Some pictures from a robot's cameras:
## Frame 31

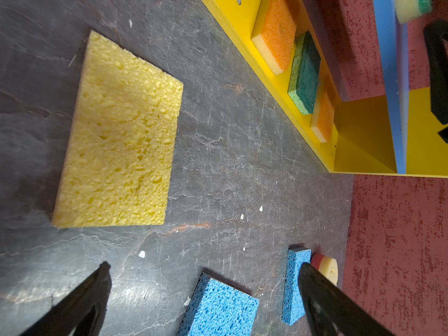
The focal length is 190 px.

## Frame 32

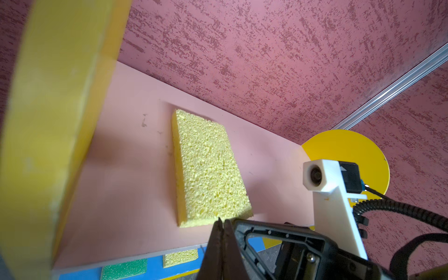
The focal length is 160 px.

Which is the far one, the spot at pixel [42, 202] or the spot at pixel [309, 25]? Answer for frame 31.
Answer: the spot at pixel [309, 25]
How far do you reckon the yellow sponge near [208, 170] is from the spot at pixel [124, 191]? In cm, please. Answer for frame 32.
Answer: approximately 7.3 centimetres
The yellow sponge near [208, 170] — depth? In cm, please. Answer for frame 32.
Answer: approximately 15.9 centimetres
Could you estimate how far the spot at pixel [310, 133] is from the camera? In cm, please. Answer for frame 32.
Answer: approximately 71.8 centimetres
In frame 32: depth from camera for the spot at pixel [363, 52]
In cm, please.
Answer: approximately 44.7 centimetres
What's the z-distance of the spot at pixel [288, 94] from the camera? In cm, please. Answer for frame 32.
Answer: approximately 49.4 centimetres
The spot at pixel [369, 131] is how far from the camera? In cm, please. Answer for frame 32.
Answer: approximately 65.4 centimetres
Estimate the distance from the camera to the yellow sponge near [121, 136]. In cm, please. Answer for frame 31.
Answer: approximately 13.0 centimetres
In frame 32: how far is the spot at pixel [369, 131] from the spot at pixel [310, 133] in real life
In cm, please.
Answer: approximately 22.1 centimetres
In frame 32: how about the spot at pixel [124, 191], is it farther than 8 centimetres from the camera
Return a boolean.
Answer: true
